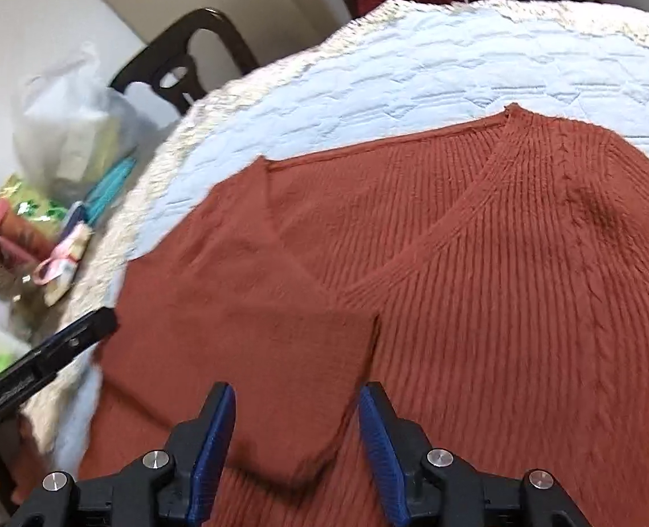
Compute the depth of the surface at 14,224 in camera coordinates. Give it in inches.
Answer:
Approximately 21.0 in
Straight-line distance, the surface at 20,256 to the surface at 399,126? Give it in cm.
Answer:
Approximately 73.7 cm
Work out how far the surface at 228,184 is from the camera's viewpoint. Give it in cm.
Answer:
Approximately 26.5 cm
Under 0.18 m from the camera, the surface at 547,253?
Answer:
Yes
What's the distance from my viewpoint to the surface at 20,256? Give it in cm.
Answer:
Approximately 52.2 cm
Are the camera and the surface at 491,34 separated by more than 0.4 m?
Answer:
No
